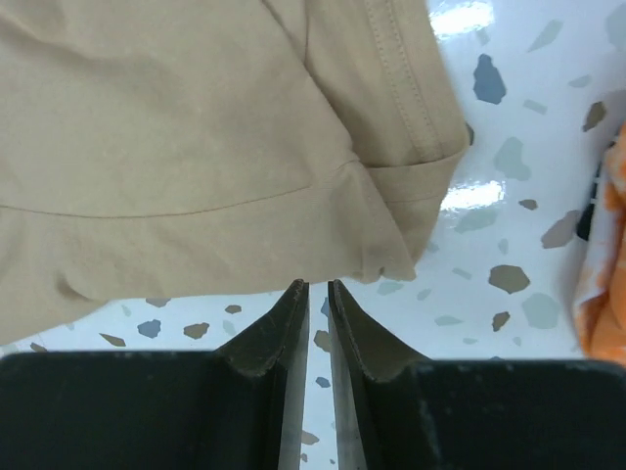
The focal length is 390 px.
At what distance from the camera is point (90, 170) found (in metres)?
0.207

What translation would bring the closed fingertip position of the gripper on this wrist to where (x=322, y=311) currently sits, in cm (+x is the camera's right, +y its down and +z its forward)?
(0.2, 2.3, 7.6)

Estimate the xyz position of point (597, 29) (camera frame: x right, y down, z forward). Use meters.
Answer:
(0.114, -0.087, 0.157)

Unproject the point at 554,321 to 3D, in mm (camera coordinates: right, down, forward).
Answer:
(127, 44, 208)

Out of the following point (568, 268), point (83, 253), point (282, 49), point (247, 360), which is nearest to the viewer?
point (247, 360)

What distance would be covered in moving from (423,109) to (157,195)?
0.464 ft

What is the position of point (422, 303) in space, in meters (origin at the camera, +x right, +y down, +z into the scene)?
(0.056, 0.035, 0.214)

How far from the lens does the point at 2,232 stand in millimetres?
228

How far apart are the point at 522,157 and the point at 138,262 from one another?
0.674 ft

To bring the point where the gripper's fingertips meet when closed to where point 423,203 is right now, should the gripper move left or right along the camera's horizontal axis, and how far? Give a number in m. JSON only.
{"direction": "right", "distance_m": 0.050}

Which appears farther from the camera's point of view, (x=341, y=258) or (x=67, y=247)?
(x=67, y=247)

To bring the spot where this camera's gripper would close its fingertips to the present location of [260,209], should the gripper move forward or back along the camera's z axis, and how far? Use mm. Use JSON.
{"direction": "forward", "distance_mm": 44}

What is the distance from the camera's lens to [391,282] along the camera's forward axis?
212 mm

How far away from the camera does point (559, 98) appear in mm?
168

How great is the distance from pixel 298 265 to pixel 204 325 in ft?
0.276

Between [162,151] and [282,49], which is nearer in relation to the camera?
[282,49]

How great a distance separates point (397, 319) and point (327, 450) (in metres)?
0.118

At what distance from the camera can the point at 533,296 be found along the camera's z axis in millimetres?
204

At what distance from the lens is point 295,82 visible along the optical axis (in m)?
0.180

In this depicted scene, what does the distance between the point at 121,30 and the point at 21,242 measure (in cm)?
14.1

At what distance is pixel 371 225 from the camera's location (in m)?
0.177

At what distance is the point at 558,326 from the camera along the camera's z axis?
209 millimetres

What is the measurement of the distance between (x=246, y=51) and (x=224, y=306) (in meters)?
0.141

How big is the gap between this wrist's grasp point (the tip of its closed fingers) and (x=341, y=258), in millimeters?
44

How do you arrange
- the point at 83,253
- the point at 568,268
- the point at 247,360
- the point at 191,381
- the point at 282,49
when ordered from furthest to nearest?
the point at 83,253
the point at 568,268
the point at 282,49
the point at 247,360
the point at 191,381

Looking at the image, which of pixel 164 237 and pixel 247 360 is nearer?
pixel 247 360

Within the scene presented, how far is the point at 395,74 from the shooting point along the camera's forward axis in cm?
17.3
